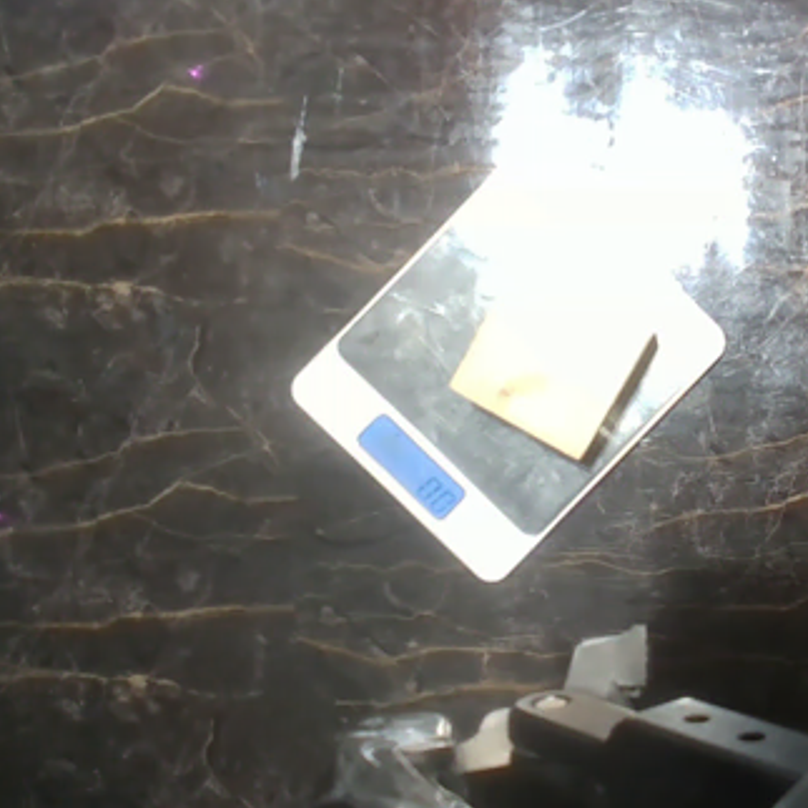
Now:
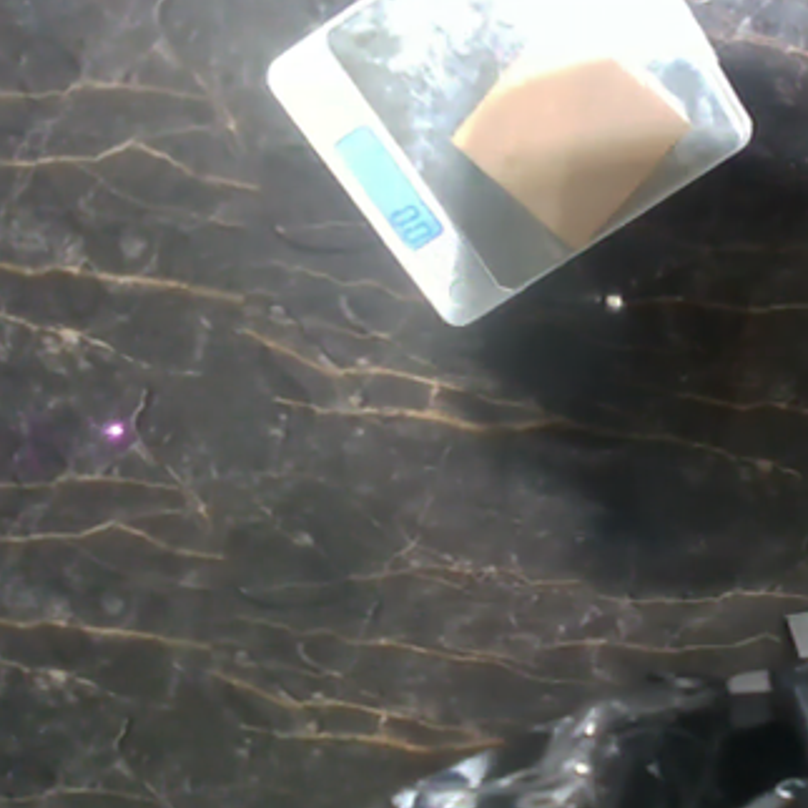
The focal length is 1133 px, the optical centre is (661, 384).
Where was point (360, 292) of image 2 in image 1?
[400, 575]
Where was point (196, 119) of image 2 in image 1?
[235, 448]
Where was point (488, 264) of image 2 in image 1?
[511, 517]
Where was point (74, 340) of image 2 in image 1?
[141, 683]
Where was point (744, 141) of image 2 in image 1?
[720, 351]
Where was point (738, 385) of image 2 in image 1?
[777, 585]
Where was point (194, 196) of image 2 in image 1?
[240, 519]
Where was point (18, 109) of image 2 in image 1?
[78, 475]
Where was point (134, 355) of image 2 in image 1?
[198, 686]
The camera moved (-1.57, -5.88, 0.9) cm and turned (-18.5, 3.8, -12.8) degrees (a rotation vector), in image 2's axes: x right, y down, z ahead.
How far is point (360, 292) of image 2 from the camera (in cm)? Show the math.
Match in image 1: (400, 575)
Lens distortion: small
Corrected for the turn = (400, 575) rotated by (18.5, -3.8, 12.8) degrees = (322, 136)
Disparity in y = 136 - 292 = -156 px
Pixels from centre = 136 - 384 = -248 px
Depth = (focal length × move down - pixels from centre × move ahead) / disparity = (1133 × (-5.88) - (-248) × 0.9) / (-156) = (-6662.04 - (-223.2)) / (-156) = -6438.84 / (-156) = 41.3 cm
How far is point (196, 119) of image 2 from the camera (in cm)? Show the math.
Match in image 1: (235, 448)
Lens distortion: small
Corrected for the turn = (235, 448) rotated by (18.5, -3.8, 12.8) degrees = (162, -41)
Disparity in y = -41 - 119 = -160 px
Pixels from centre = -41 - 384 = -425 px
Depth = (focal length × move down - pixels from centre × move ahead) / disparity = (1133 × (-5.88) - (-425) × 0.9) / (-160) = (-6662.04 - (-382.5)) / (-160) = -6279.54 / (-160) = 39.2 cm
